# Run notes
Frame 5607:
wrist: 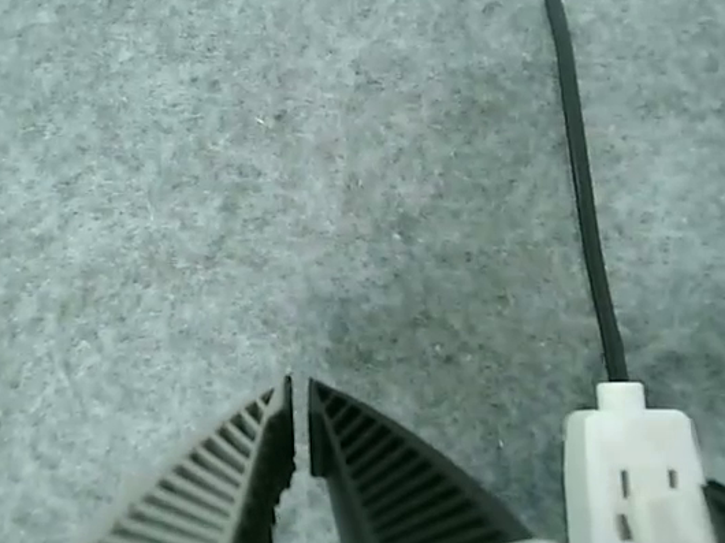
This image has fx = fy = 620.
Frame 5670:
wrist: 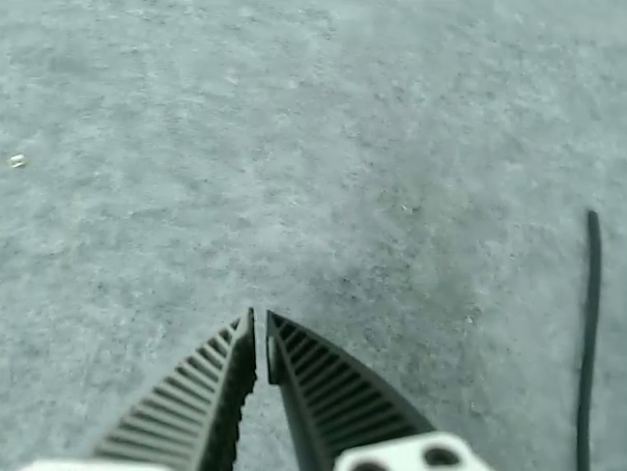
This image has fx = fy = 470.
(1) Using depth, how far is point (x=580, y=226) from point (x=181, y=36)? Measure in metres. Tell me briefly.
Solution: Around 0.181 m.
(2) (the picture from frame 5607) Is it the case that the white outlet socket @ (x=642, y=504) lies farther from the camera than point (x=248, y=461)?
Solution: yep
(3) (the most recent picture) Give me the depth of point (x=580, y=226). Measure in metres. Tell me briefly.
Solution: It's 0.199 m away.
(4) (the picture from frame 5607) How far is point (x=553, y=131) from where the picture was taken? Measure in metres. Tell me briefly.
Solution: 0.174 m from the camera.
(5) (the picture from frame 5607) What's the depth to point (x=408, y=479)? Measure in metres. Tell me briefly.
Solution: It's 0.095 m away.
